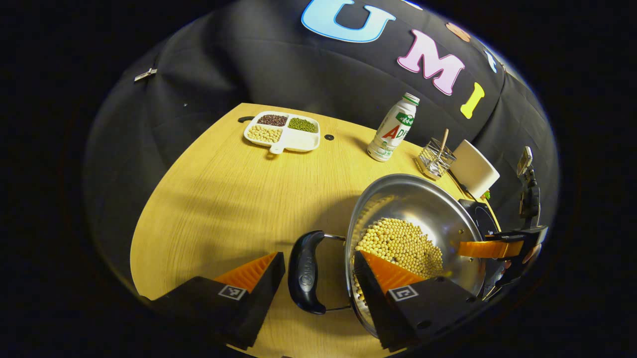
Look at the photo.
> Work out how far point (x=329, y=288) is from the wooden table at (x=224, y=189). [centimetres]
Best guess: 19.9 cm.
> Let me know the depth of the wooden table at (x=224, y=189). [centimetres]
Maybe 19.6 cm.
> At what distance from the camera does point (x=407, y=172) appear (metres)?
Depth: 0.376 m.
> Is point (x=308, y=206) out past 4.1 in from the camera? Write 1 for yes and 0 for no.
1
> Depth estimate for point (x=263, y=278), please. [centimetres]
The camera is 8.8 cm from point (x=263, y=278).
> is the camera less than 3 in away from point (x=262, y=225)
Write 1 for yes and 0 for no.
0
